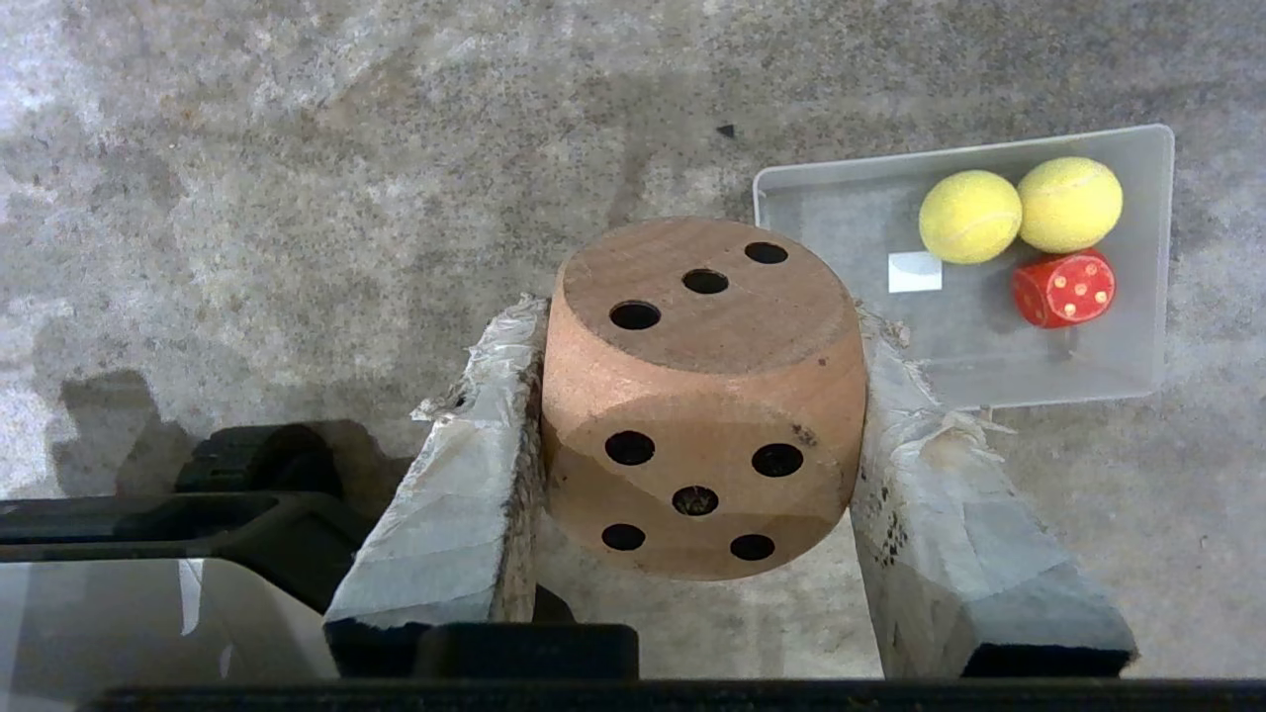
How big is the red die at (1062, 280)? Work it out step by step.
Physical size ≈ 5.0 cm
Edges: (1058, 256), (1071, 326)
Size in pixels = sqrt((1071 - 1058)^2 + (326 - 256)^2) = 71 px
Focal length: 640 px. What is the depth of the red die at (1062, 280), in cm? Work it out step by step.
Depth = focal length * physical size / size in pixels = 640 * 5.0 / 71 = 45.1 cm
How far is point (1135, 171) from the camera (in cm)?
41.4
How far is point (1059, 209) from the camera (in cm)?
42.5
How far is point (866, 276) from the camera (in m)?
0.495
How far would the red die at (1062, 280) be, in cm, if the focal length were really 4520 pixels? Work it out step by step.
Depth = focal length * physical size / size in pixels = 4520 * 5.0 / 71 = 318.3 cm
